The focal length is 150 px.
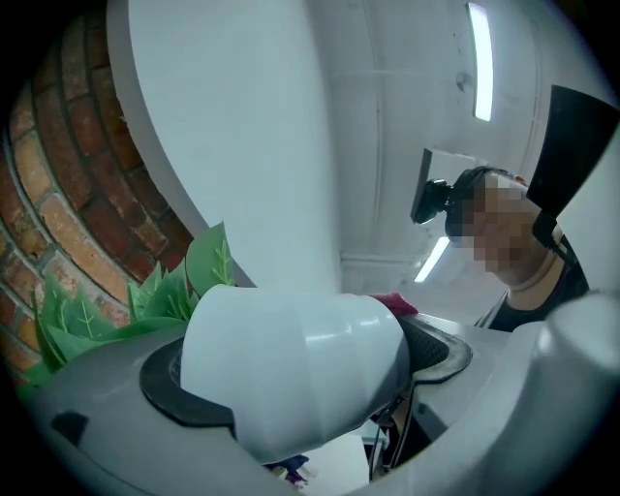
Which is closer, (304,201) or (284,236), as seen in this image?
(284,236)

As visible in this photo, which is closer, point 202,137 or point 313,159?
point 202,137

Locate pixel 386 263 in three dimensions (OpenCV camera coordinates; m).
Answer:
(1.121, 0.248, 2.227)

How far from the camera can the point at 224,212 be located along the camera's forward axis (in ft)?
0.829

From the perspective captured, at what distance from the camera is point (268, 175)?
1.275ft

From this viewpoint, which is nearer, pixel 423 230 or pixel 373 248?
pixel 423 230

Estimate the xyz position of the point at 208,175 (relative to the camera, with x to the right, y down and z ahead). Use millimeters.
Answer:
(-188, -126, 208)

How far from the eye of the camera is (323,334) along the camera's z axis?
57 mm

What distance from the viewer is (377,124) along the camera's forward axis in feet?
4.012

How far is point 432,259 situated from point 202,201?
2.779 metres

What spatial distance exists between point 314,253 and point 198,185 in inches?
28.92

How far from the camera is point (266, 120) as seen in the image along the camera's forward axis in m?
0.338

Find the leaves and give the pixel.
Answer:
(185,292)

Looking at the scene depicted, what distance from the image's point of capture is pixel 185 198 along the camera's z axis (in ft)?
0.604

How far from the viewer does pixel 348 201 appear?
199.8 centimetres

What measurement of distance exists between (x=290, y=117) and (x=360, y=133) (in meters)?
1.288

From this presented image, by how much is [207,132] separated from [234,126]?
3.17 inches

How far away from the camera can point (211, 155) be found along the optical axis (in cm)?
20.6
